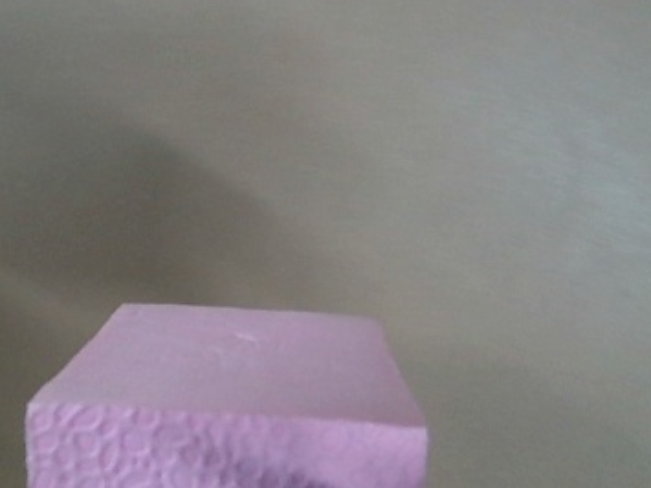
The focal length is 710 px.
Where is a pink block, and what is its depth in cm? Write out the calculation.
Position in the image: (228, 457)
Endpoints: (28, 476), (422, 476)
Apparent size = 422 − 28 = 394 px
Real size ≈ 6.0 cm
Depth = focal length × real size / apparent size = 710 × 6.0 / 394 = 10.8 cm
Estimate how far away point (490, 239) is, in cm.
28.2
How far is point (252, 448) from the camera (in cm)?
10.6
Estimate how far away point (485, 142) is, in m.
0.276
